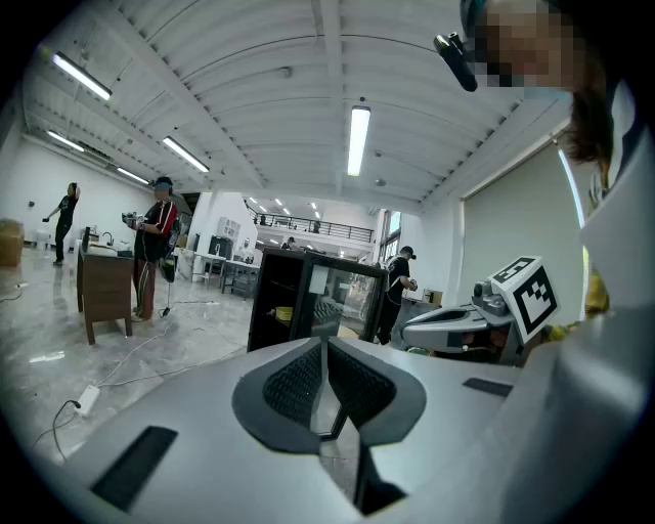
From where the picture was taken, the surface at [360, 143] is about 158.0 centimetres away.
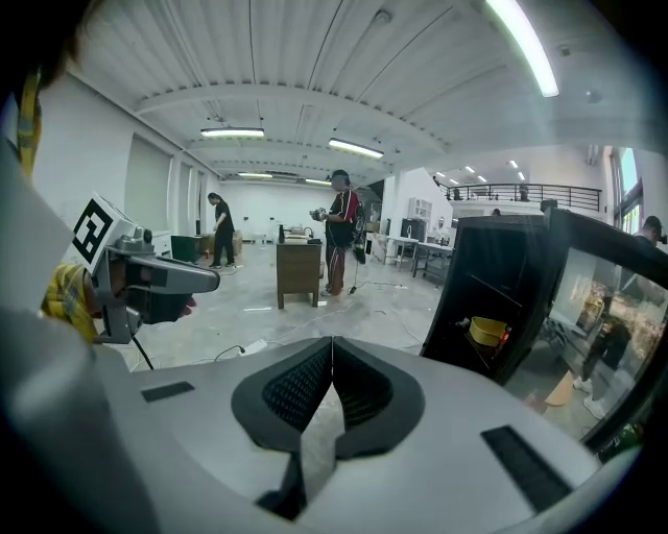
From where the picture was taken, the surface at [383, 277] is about 311.9 centimetres away.
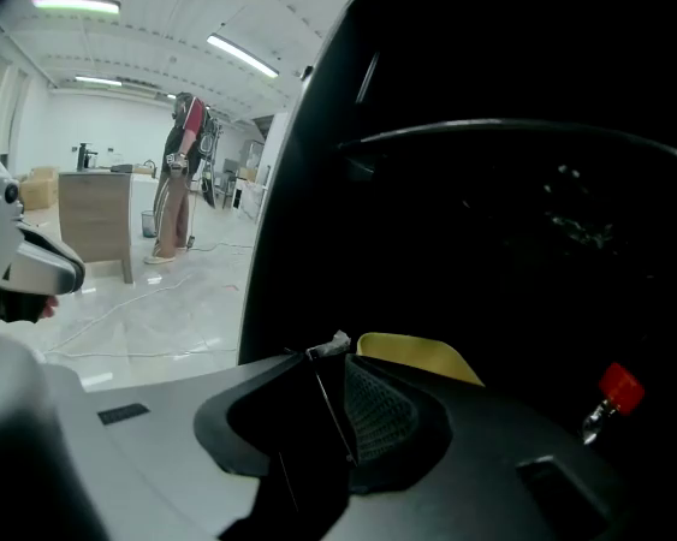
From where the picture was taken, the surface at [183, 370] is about 61.7 centimetres away.
